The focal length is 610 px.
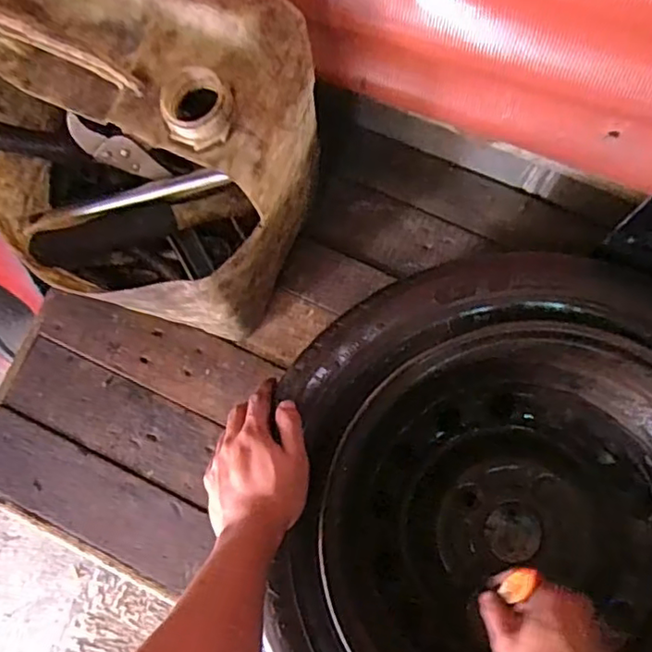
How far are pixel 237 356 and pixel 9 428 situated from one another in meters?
0.290

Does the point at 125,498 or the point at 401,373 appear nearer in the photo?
the point at 401,373

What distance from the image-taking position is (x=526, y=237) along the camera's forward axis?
767mm

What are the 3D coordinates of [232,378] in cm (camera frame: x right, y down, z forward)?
(-11.4, 6.7, 73.6)

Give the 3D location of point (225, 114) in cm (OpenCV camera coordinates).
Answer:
(-7.8, -15.9, 49.0)

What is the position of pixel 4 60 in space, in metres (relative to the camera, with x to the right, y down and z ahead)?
(-0.266, -0.216, 0.530)

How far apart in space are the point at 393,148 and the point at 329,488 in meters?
0.478

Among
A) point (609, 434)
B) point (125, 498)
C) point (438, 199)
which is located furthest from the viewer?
point (438, 199)

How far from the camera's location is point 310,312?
764 millimetres

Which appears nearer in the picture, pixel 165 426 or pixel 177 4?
pixel 177 4

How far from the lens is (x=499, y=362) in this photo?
647 millimetres

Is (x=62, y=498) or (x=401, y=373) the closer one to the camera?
(x=401, y=373)

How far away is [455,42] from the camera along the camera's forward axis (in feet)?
1.823

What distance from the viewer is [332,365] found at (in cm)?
56.9

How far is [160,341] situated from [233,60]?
0.356 metres

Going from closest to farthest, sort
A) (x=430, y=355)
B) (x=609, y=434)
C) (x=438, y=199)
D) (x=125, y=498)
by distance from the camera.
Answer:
(x=430, y=355)
(x=609, y=434)
(x=125, y=498)
(x=438, y=199)

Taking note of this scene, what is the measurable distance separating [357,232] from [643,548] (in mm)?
473

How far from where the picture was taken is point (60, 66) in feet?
1.801

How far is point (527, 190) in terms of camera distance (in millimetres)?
784

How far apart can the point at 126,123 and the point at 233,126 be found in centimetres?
8.9

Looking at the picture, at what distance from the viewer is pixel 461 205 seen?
790 mm

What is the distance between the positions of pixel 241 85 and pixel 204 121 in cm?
5.2

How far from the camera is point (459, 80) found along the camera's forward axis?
60.3 cm
